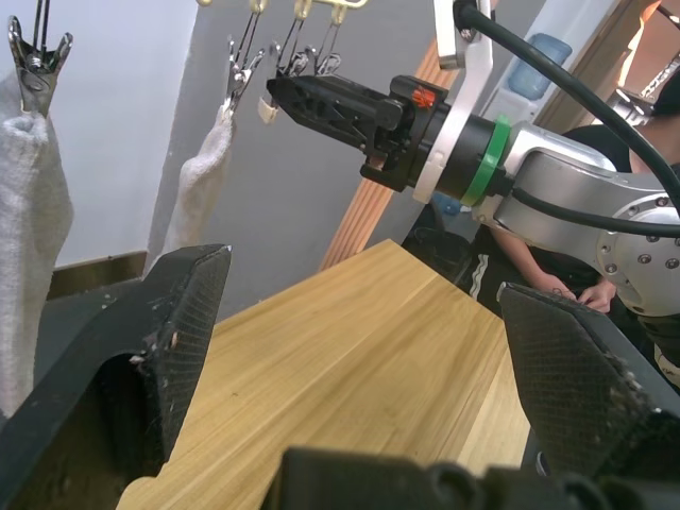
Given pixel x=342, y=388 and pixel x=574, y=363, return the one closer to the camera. pixel x=574, y=363
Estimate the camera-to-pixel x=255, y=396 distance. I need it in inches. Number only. 13.9
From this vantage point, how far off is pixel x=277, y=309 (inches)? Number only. 18.0
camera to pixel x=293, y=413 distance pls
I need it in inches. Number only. 13.8
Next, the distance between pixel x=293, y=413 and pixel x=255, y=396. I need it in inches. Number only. 1.4
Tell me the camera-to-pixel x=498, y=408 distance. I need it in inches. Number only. 16.7
